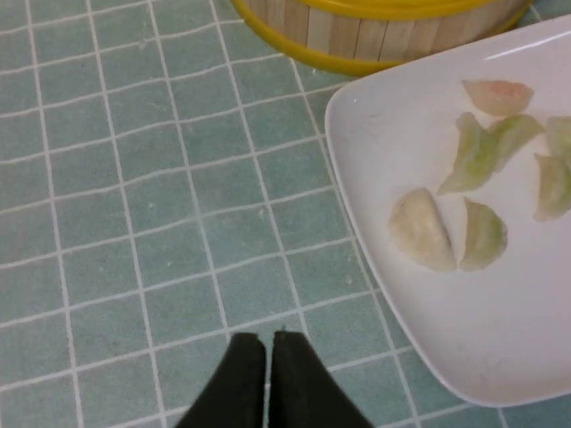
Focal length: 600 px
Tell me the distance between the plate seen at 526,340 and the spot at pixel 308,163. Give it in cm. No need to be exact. 18
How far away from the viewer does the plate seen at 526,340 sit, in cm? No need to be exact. 37
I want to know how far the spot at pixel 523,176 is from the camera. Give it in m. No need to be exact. 0.41
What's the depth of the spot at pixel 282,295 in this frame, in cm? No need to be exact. 38
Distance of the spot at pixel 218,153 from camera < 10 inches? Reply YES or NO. NO
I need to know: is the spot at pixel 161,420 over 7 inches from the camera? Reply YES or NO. YES
